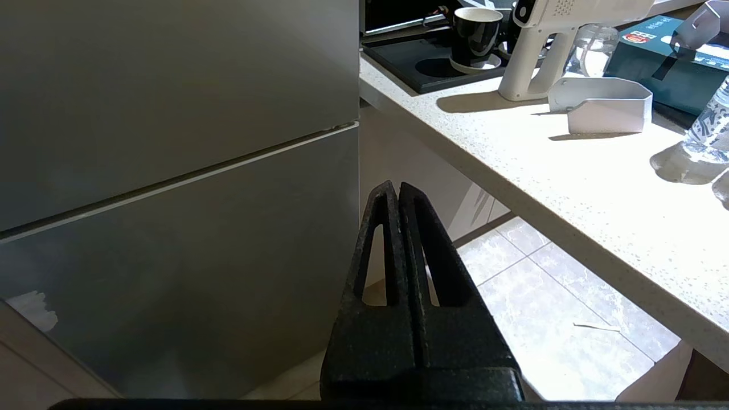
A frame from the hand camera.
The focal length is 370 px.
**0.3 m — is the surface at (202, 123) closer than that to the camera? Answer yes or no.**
no

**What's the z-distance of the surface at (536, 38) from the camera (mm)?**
595 mm

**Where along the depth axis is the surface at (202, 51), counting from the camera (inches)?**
19.3 in

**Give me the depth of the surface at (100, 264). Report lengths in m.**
0.589 m

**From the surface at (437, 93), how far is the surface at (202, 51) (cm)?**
41.0 cm

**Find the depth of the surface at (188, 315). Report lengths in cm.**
76.3 cm

